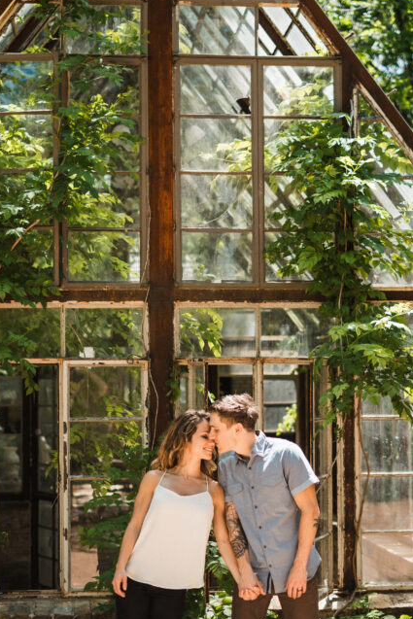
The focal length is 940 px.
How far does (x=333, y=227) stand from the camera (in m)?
7.51

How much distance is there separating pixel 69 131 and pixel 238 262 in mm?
1667

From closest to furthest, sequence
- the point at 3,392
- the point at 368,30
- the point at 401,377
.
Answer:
the point at 401,377 < the point at 3,392 < the point at 368,30

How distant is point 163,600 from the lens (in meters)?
5.24

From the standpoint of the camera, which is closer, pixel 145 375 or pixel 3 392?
pixel 145 375

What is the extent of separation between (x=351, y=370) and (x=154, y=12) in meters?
3.27

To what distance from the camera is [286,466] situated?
17.1 ft

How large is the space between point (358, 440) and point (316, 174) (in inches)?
84.4

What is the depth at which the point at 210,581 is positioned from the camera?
7.48 meters

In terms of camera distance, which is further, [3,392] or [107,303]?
[3,392]

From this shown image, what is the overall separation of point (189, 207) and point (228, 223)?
0.34 m

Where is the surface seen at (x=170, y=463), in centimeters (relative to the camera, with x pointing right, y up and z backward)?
(-20, -87, -528)

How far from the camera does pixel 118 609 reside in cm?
529

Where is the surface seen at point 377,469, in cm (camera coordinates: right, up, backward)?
(139, -130, -755)

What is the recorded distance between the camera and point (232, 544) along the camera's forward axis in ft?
17.5

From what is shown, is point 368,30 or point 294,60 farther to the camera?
point 368,30

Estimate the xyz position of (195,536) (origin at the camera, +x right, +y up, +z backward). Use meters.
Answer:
(-0.06, -1.27, -5.20)

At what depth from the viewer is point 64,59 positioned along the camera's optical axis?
7301mm

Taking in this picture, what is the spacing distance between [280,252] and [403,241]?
1.00m

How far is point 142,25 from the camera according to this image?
763 centimetres

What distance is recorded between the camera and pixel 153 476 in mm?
5226

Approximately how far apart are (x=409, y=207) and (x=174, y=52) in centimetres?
227

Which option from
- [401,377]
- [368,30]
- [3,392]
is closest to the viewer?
[401,377]
